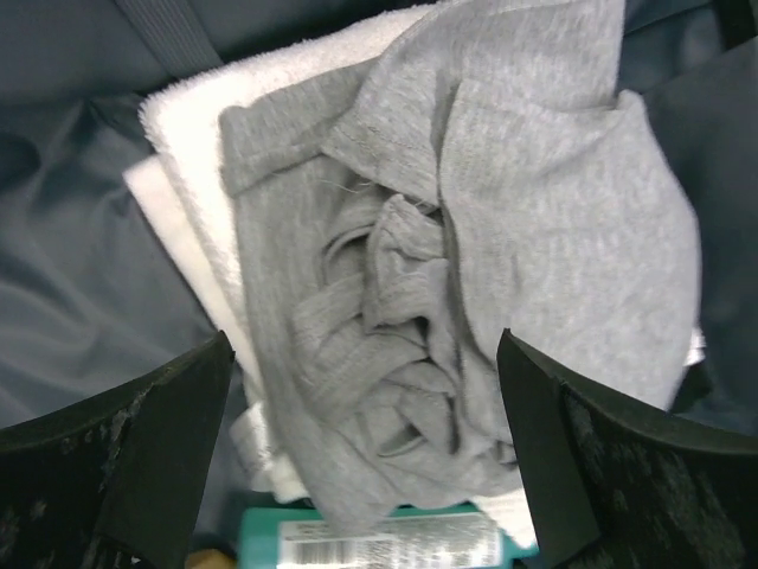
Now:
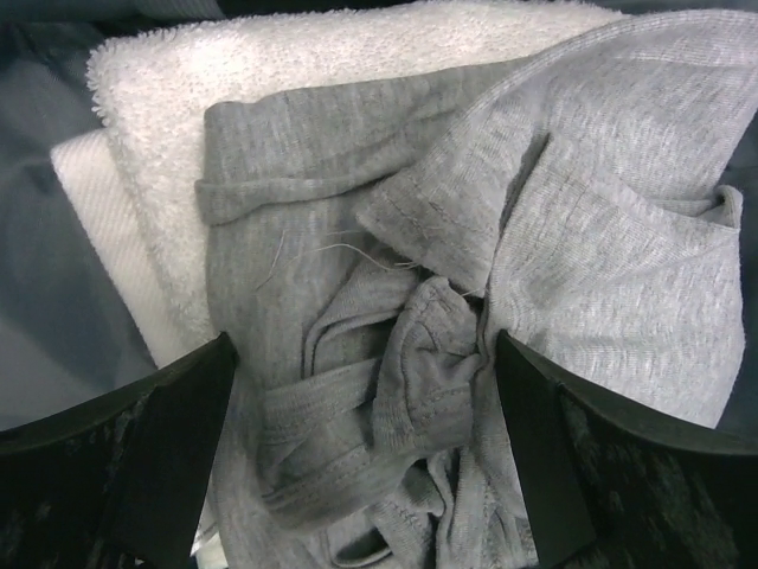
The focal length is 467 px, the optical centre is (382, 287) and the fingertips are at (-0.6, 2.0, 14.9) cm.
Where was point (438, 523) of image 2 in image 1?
[453, 401]
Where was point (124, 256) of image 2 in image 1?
[180, 240]
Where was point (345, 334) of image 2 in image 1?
[341, 253]
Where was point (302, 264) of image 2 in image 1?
[304, 210]
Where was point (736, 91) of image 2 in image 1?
[594, 17]
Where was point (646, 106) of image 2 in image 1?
[532, 45]
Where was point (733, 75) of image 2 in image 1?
[586, 5]
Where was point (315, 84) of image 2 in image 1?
[288, 85]
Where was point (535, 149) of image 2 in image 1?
[454, 94]
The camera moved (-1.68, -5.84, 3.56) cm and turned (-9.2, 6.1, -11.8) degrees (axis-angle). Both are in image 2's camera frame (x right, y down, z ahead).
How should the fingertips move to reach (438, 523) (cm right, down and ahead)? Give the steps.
In image 1: (453, 401)
Lens distortion: small
Corrected for the turn = (453, 401) rotated by (9.2, -6.1, 11.8) degrees = (385, 330)
Parallax in y = 330 − 523 = -193 px
Pixels from centre = 330 − 287 = 43 px
Depth = (focal length × move down − pixels from centre × move ahead) ÷ parallax = (467 × (-5.84) − 43 × 3.56) ÷ (-193) = (-2727.28 − 153.08) ÷ (-193) = -2880.36 ÷ (-193) = 14.9 cm
Right of the camera = (x − centre x) × depth ÷ focal length = (438 − 382) × 14.9 ÷ 467 = 1.8 cm
Down from the camera = (y − centre y) × depth ÷ focal length = (523 − 287) × 14.9 ÷ 467 = 7.5 cm
From the fingertips = (right, down, depth) − fingertips = (1.8, 7.5, 14.9) − (-0.6, 2.0, 14.9) = (2.4, 5.5, 0.0) cm
Would the fingertips close on that exact spot? no
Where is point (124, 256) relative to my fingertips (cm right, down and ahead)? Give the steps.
In image 1: (180, 240)
Lens distortion: small
Corrected for the turn = (180, 240) rotated by (9.2, -6.1, 11.8) degrees = (133, 108)
Parallax in y = 108 − 256 = -148 px
Pixels from centre = 108 − 287 = -179 px
Depth = (focal length × move down − pixels from centre × move ahead) ÷ parallax = (467 × (-5.84) − (-179) × 3.56) ÷ (-148) = (-2727.28 − (-637.24)) ÷ (-148) = -2090.04 ÷ (-148) = 14.1 cm
Right of the camera = (x − centre x) × depth ÷ focal length = (124 − 382) × 14.1 ÷ 467 = -7.8 cm
Down from the camera = (y − centre y) × depth ÷ focal length = (256 − 287) × 14.1 ÷ 467 = -0.9 cm
From the fingertips = (right, down, depth) − fingertips = (-7.8, -0.9, 14.1) − (-0.6, 2.0, 14.9) = (-7.2, -2.9, -0.8) cm
Would the fingertips close on that exact spot? no
